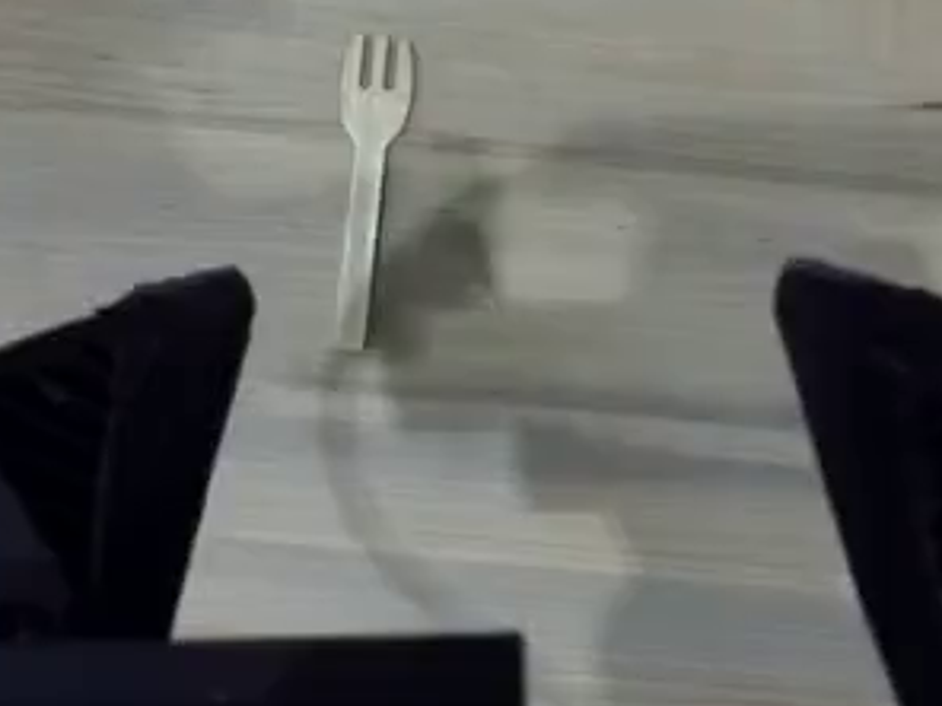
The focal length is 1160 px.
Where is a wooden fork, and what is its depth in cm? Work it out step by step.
Position in the image: (370, 198)
Opposite edges: (371, 326), (378, 34)
Apparent size = √((378 − 371)² + (326 − 34)²) = 292 px
Physical size ≈ 10.4 cm
Distance from the camera = focal length × physical size ÷ apparent size = 1160 × 10.4 ÷ 292 = 41.3 cm
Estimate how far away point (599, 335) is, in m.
0.414
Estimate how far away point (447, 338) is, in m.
0.414
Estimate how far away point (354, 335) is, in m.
0.411
